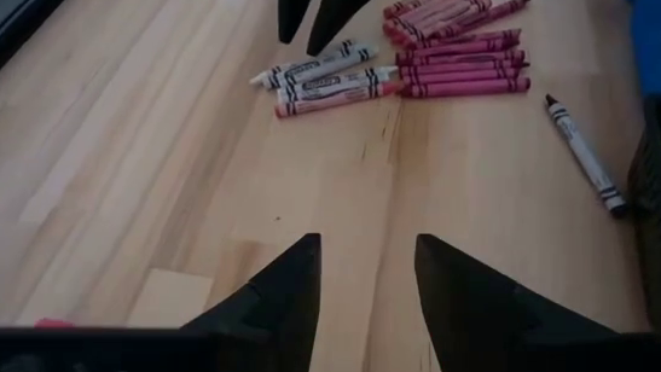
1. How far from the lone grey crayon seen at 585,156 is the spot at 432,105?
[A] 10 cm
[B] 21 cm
[A] 10 cm
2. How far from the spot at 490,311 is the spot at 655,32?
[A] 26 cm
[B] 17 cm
[A] 26 cm
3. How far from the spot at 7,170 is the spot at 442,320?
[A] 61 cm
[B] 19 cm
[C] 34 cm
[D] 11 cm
[C] 34 cm
